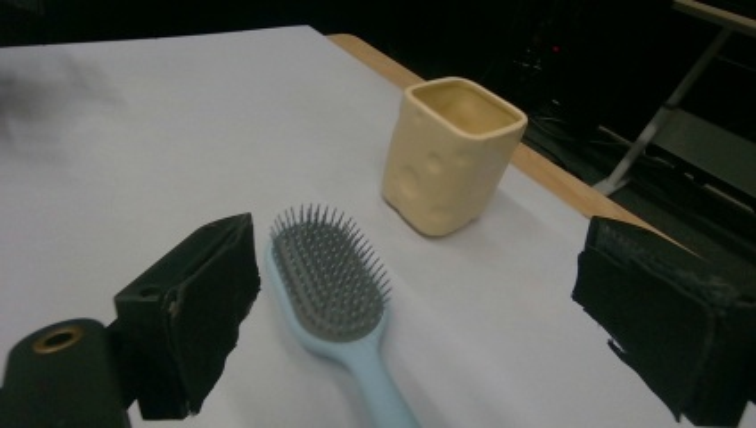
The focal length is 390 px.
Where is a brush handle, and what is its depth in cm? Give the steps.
Pixel: (389, 411)
Edges: (363, 398), (392, 384)
Span in pixels = sqrt((392 - 363)^2 + (398 - 384)^2) = 32 px
Actual span ≈ 1.9 cm
Depth = focal length * actual span / span in pixels = 390 * 1.9 / 32 = 23.2 cm
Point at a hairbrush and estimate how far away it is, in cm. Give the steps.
Pixel: (328, 282)
Edges: (293, 332), (388, 308)
Span in pixels = sqrt((388 - 293)^2 + (332 - 308)^2) = 98 px
Actual span ≈ 6.5 cm
Depth = focal length * actual span / span in pixels = 390 * 6.5 / 98 = 25.9 cm
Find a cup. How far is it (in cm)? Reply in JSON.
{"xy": [451, 132], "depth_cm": 27.6}
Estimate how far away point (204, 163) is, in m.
0.366
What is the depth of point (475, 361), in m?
0.268
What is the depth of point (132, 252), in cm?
28.2
